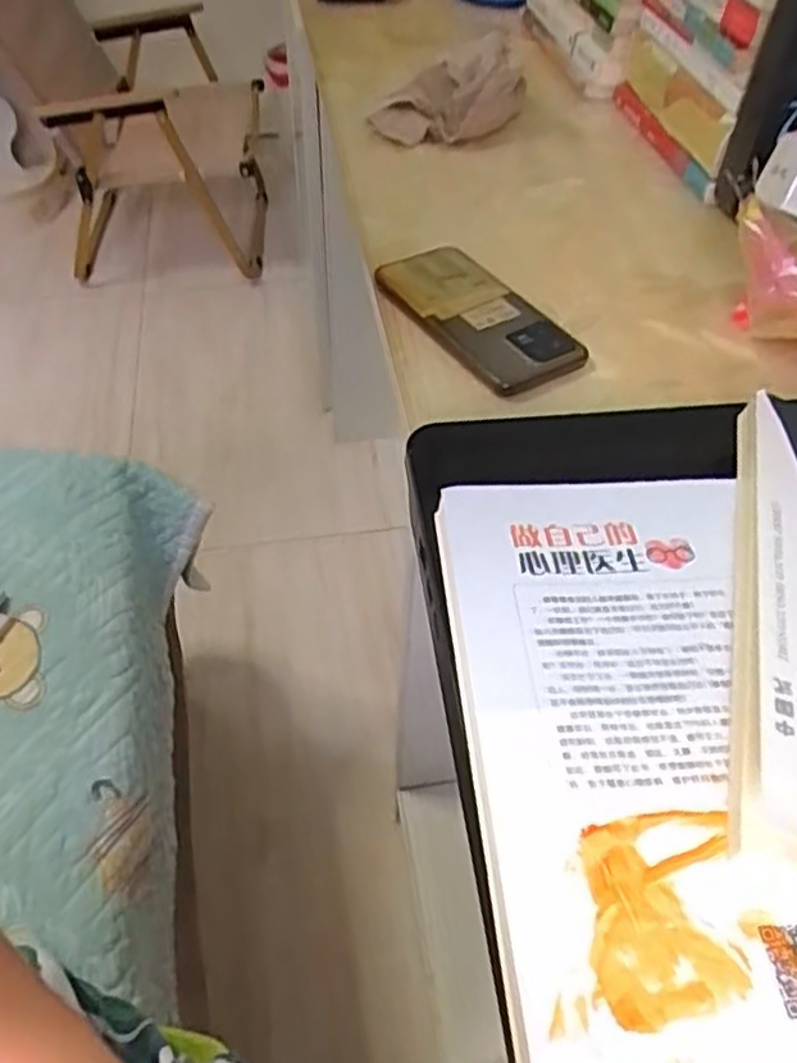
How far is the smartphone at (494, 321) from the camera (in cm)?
53.3
